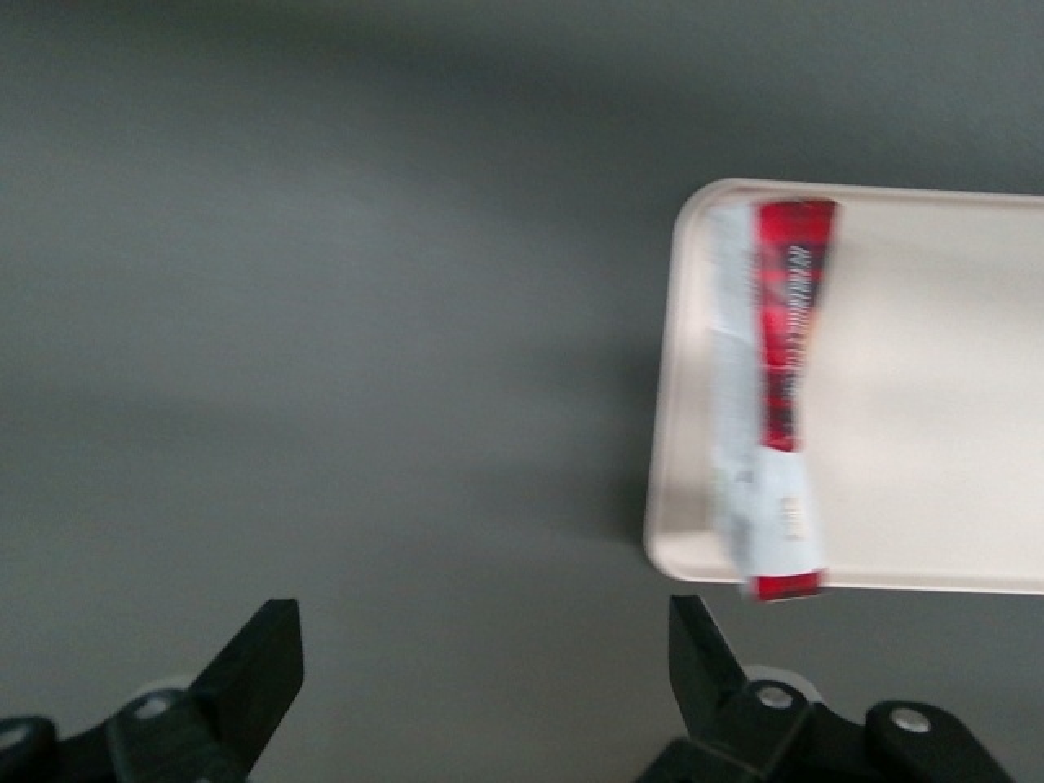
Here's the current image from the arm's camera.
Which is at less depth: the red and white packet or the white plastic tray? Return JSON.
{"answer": "red and white packet"}
